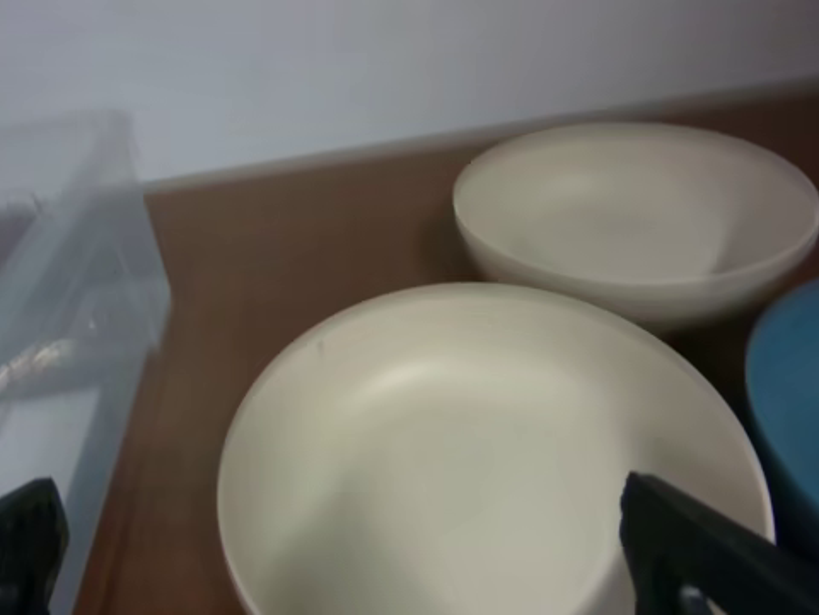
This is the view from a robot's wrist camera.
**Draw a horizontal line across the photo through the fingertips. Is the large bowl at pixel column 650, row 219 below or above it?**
above

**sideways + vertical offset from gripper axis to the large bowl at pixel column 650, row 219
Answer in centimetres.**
23.1 cm right / 3.8 cm down

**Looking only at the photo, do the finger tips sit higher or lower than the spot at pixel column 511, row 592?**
higher

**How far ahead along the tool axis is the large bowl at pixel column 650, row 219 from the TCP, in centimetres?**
31.9 cm

